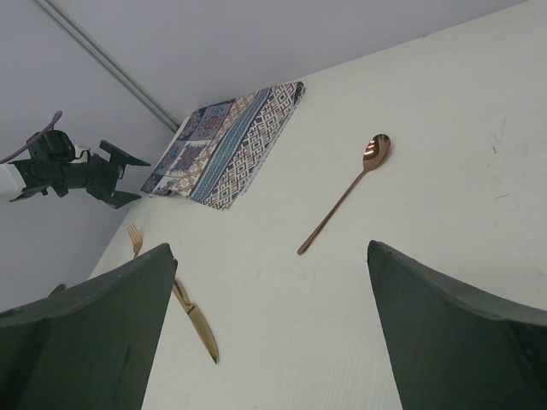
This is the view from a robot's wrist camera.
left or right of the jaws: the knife left
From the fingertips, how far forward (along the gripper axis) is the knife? 12.4cm
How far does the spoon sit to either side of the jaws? right by 14.3cm
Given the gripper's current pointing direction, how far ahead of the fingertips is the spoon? 27.5cm
